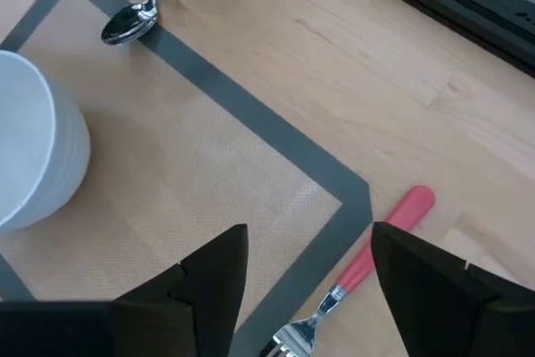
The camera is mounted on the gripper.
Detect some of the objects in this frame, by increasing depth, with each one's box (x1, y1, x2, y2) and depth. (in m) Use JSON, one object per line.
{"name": "red handled fork", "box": [260, 185, 435, 357], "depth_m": 0.229}
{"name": "silver spoon", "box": [101, 0, 159, 45], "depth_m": 0.303}

